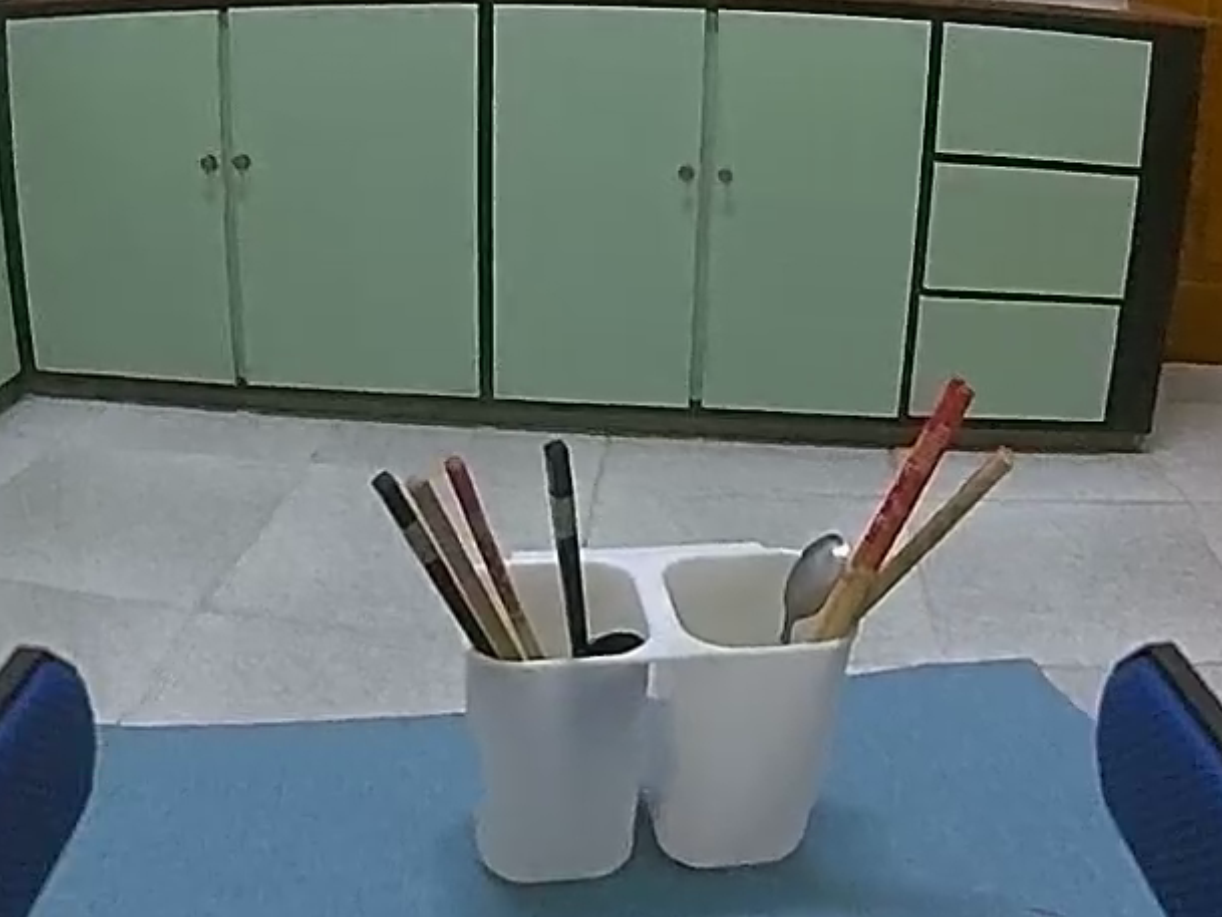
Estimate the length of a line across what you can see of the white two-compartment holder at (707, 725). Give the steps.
Physical size ≈ 14.3 cm
Edge pixels: (470, 723), (840, 696)
Size in pixels = √((840 - 470)² + (723 - 696)²) = 371 px
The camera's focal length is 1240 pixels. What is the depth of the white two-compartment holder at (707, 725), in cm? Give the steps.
Depth = focal length · physical size / size in pixels = 1240 · 14.3 / 371 = 47.8 cm
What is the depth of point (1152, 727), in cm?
10.2
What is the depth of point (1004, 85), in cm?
190.0
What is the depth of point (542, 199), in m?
2.046
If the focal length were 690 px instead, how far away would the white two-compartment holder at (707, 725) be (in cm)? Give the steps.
Depth = focal length · physical size / size in pixels = 690 · 14.3 / 371 = 26.6 cm
